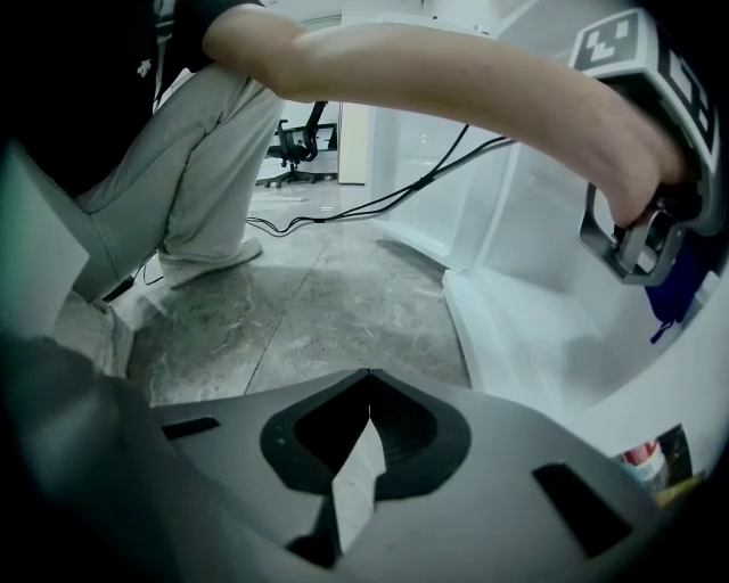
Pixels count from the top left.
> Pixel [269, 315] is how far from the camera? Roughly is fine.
10in
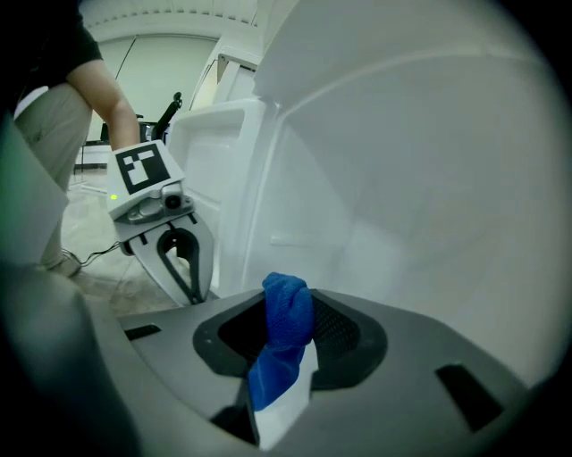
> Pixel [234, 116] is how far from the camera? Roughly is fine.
6in
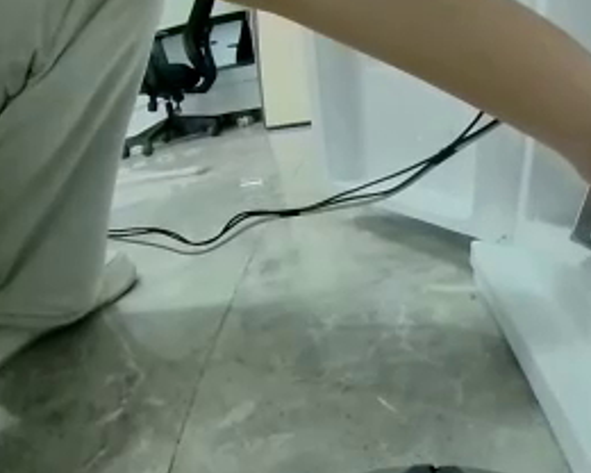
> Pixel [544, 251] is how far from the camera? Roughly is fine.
10in
